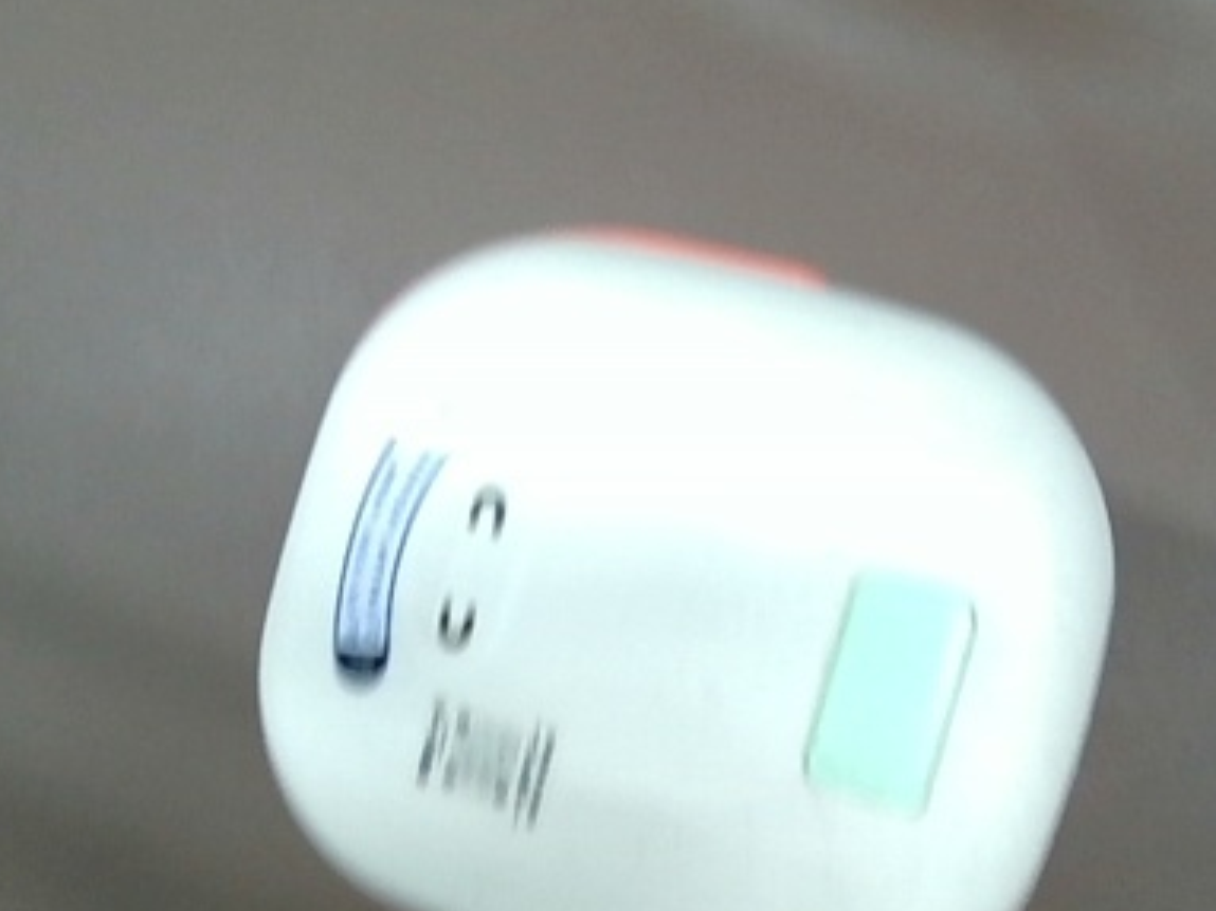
- From this photo, how wide is the button near [887, 699] in millimeters? Tell me briefly. If it isn't there, say "N/A".
- About 28 millimetres, judging by the image.
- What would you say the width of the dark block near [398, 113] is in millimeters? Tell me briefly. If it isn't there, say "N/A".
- N/A
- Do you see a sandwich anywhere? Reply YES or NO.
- NO.
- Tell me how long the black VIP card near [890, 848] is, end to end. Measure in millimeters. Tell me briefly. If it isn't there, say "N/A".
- N/A
